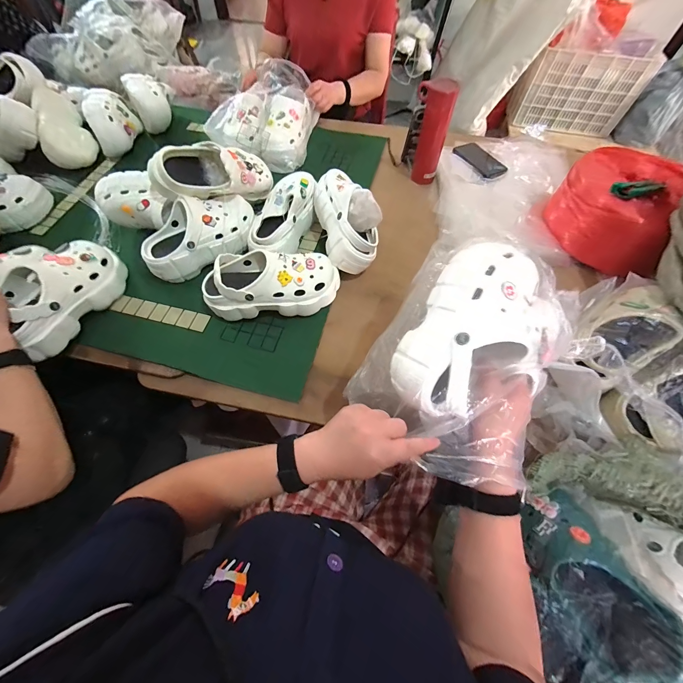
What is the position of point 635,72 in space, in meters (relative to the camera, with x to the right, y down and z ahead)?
(1.423, -1.301, 1.446)

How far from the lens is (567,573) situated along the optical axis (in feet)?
1.158

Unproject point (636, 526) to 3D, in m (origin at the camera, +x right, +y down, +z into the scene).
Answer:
(0.438, 0.274, 0.444)

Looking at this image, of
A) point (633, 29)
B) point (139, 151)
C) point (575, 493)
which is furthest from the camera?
point (633, 29)

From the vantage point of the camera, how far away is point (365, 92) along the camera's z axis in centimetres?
97.1

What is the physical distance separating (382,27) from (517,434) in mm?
1205

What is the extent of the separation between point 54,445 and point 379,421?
450 mm

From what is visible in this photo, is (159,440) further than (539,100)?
No

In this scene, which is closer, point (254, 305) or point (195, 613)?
point (195, 613)

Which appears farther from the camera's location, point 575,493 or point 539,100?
point 539,100

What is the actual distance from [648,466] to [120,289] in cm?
94.0

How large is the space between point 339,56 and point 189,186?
28.14 inches

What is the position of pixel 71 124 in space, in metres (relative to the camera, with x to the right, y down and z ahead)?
(-0.715, -0.575, 0.793)

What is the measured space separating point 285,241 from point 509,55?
5.864 ft

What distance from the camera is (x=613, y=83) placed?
4.925 ft

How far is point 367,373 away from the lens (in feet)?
1.381

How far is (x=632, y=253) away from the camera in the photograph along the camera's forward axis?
617mm

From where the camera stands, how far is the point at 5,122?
2.364 ft

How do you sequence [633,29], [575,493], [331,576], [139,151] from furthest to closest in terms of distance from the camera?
[633,29] → [139,151] → [575,493] → [331,576]

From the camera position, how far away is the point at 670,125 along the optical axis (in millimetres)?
1525

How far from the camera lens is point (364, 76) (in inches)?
36.99

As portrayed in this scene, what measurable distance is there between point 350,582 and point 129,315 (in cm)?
59.7

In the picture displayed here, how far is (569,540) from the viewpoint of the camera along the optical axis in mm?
377
